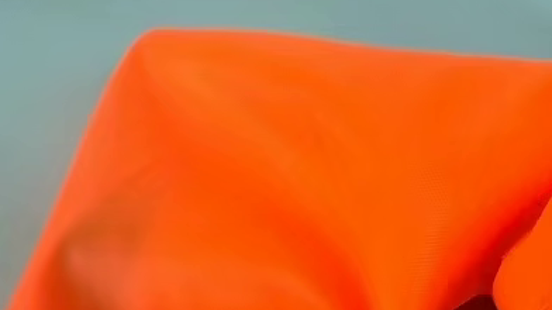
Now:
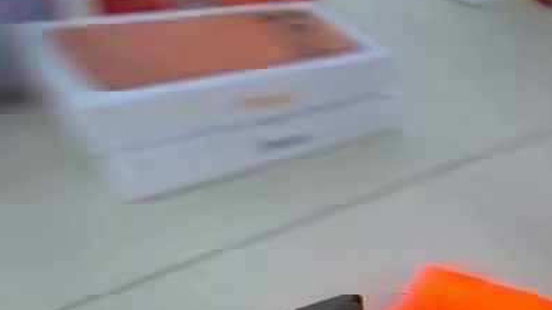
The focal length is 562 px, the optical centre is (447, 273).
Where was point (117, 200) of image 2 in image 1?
out of view
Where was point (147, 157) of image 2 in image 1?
out of view
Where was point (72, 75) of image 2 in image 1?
out of view
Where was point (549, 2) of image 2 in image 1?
out of view
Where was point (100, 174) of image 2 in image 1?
out of view
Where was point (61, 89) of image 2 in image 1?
out of view
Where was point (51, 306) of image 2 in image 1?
out of view
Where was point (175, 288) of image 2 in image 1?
out of view
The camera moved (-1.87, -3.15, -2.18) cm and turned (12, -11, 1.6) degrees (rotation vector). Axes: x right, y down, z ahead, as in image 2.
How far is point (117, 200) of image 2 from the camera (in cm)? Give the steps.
In image 1: out of view, so can't triangulate
Estimated depth ≈ 28.8 cm
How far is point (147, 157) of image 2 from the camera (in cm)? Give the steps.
In image 1: out of view, so can't triangulate
Estimated depth ≈ 29.1 cm
